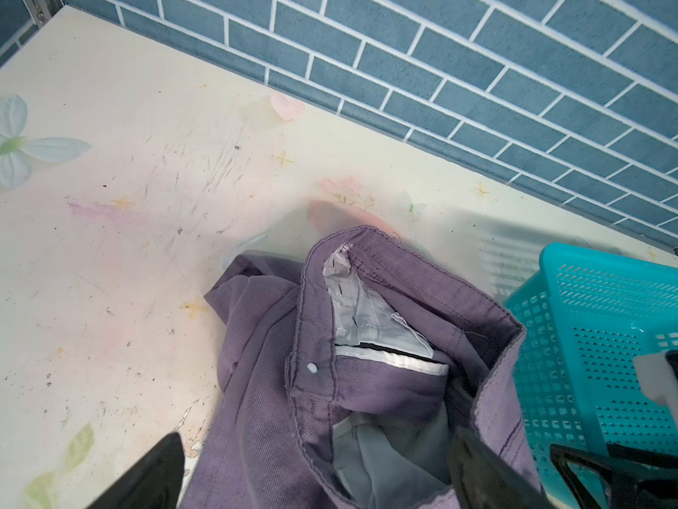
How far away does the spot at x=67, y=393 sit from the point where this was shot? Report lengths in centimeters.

21.3

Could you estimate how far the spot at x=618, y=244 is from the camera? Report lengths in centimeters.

59.1

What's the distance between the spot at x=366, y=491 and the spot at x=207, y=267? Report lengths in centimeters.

23.6

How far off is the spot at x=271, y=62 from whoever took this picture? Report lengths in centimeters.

42.3

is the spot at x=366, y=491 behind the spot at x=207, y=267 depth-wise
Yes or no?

No.

